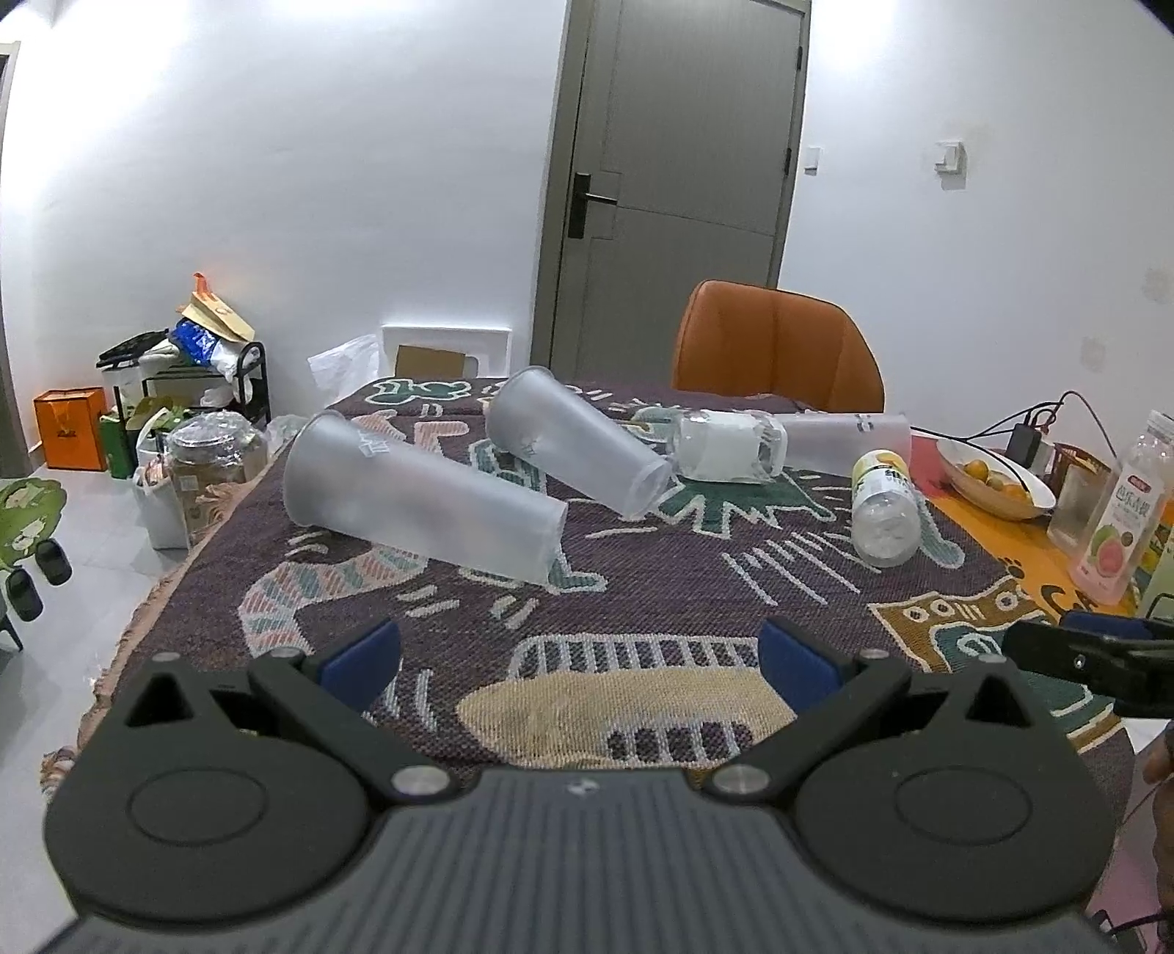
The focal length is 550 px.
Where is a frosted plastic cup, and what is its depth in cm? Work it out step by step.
Location: (356, 481)
Opposite edges: (410, 551), (435, 453)
Size in the image = √((435 - 410)² + (551 - 453)²) = 101 px
True size ≈ 6.6 cm
Depth = focal length · true size / size in the image = 550 · 6.6 / 101 = 35.9 cm
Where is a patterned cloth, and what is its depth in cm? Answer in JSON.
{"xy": [629, 660], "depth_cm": 29.4}
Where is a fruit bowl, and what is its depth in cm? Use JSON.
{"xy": [968, 485], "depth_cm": 55.7}
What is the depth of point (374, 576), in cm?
32.7
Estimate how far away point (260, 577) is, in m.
0.306
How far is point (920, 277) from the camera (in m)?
1.090
